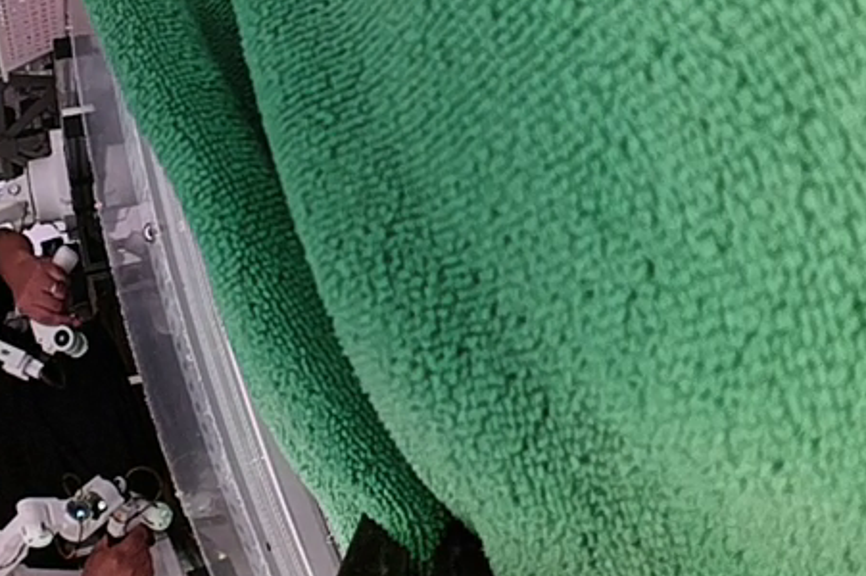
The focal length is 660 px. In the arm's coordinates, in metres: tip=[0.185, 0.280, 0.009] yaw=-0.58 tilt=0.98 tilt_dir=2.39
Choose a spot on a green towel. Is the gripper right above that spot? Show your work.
Green towel: pixel (632, 29)
Where the gripper would land: (425, 527)
Gap right in the picture ~ 0.034 m
Gap up in the picture ~ 0.075 m
Picture right, in the arm's axes = (cos(yaw), sin(yaw)) = (cos(-0.58), sin(-0.58)) = (0.836, -0.548)
Picture up, in the arm's axes = (-sin(yaw), cos(yaw)) = (0.548, 0.836)
Move = gap right * picture right + gap up * picture up = 0.034 * (0.836, -0.548) + 0.075 * (0.548, 0.836) = (0.070, 0.044) m
Target = tip + move = (0.185, 0.280) + (0.070, 0.044) = (0.255, 0.324) m
Distance to move = sqrt(0.070**2 + 0.044**2) = 0.083 m
Lined up (within 0.02 m)? 0.083 >= 0.02, so no
